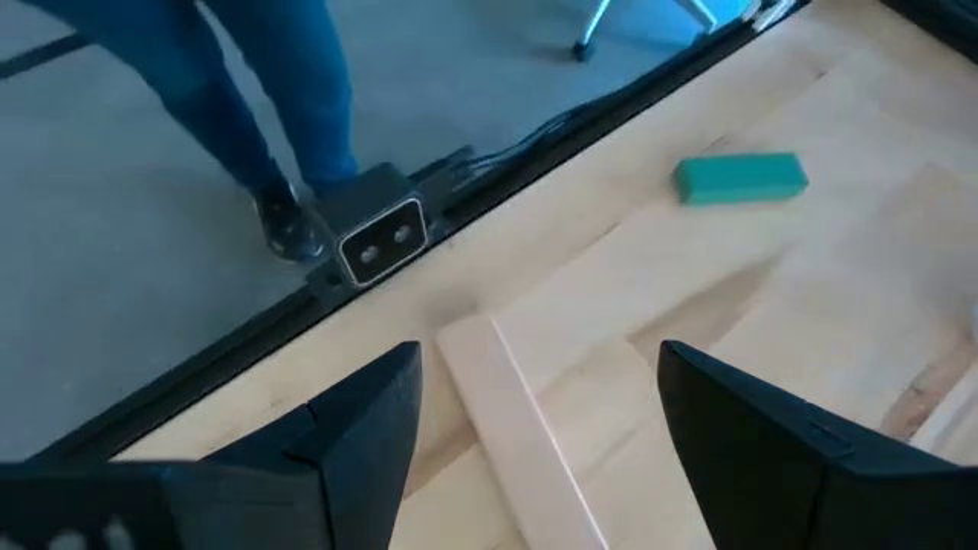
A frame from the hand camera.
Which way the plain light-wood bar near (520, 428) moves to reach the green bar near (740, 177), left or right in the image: right.
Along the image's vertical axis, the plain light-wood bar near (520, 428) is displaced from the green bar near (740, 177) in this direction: down.
